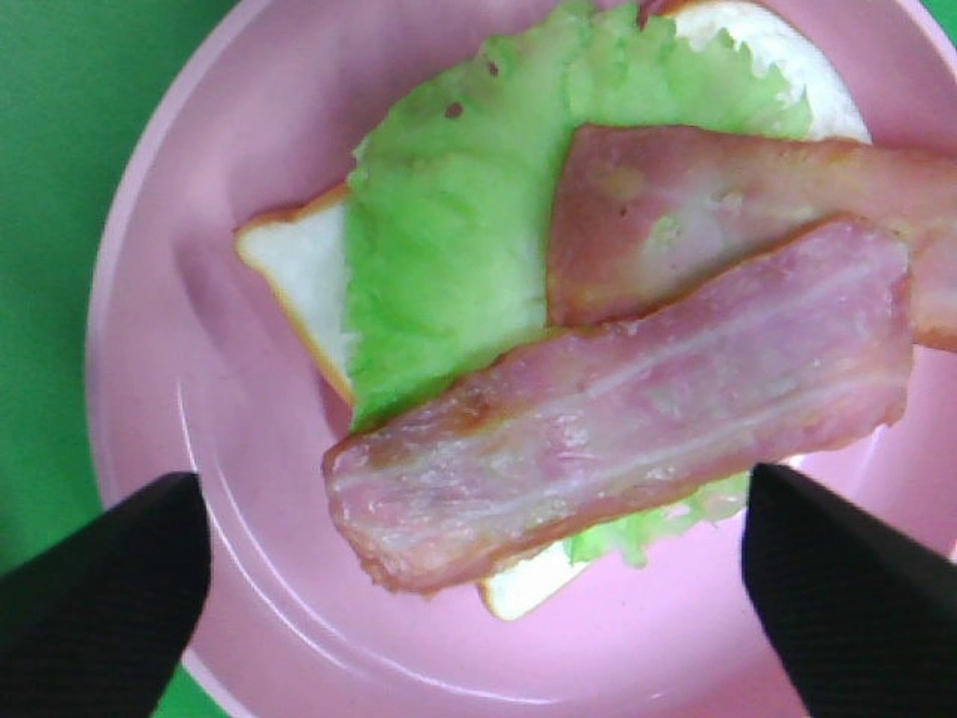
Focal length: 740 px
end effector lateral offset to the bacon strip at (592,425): Right by 2.6 cm
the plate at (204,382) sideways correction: Left by 5.9 cm
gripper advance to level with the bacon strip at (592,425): 3.9 cm
